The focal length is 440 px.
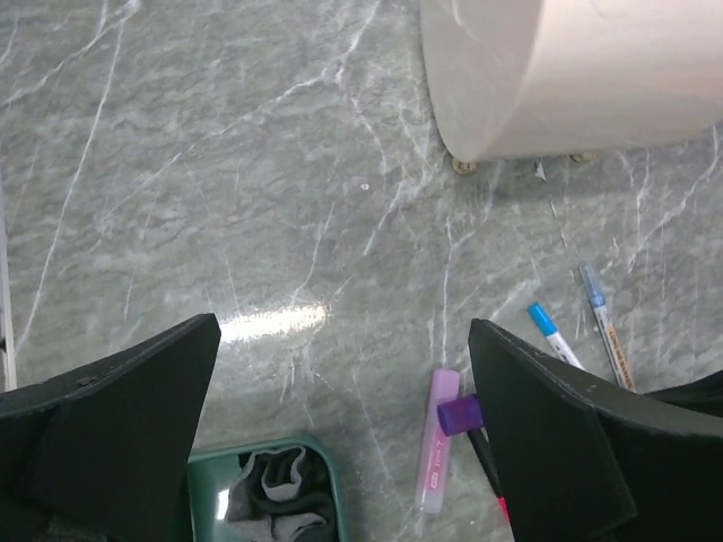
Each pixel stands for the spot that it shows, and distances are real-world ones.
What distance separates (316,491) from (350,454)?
3.35 inches

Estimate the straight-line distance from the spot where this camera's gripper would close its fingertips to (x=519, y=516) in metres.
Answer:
0.075

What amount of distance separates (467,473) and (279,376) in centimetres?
18.4

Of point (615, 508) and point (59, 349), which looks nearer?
point (615, 508)

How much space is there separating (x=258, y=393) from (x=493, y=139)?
27.6 centimetres

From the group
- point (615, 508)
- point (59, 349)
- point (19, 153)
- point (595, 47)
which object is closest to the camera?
point (615, 508)

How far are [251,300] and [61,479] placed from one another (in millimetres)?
325

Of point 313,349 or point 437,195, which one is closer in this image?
point 313,349

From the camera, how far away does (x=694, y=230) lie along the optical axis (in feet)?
1.452

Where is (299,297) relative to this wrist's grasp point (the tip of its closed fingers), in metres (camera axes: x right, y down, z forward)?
(-0.048, 0.004, 0.249)

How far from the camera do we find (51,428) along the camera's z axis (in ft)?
0.229

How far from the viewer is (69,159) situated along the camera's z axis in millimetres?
403

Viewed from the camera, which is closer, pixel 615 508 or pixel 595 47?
pixel 615 508

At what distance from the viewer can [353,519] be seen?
1.209 feet

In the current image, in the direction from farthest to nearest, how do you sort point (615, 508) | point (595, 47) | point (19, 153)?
point (19, 153) > point (595, 47) > point (615, 508)

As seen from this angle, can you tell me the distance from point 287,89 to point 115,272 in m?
0.236

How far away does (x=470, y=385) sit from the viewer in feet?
1.299

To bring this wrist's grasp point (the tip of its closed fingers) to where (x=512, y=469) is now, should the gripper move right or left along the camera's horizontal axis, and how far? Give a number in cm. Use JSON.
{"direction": "right", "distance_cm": 4.3}

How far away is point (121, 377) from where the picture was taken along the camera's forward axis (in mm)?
90

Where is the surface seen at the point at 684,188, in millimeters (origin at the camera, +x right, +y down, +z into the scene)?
(334, -88, 450)

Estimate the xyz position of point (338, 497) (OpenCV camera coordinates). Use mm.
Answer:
(-14, 149, 293)

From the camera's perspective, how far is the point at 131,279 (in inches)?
15.31

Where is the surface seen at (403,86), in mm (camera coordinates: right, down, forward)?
(44, -189, 444)

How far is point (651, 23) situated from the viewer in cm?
22.8

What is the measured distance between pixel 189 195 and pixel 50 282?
141mm

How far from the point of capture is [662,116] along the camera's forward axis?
0.960ft

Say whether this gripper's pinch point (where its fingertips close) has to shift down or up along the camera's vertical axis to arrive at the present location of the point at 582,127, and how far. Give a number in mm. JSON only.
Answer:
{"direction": "up", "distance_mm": 116}
